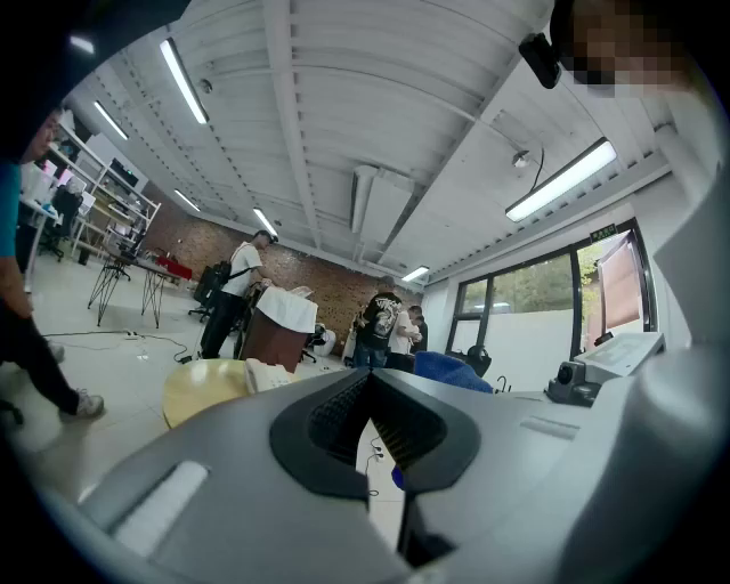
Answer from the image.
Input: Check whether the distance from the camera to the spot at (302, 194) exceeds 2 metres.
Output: yes
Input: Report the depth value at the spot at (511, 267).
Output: roughly 2.45 metres
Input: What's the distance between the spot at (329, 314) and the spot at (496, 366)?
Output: roughly 3.83 metres
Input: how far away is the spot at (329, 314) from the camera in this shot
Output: roughly 4.46 metres
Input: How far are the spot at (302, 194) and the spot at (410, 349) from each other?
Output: roughly 3.14 metres
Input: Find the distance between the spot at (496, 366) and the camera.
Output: roughly 2.20 metres
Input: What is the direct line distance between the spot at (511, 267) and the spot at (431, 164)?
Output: roughly 2.18 metres
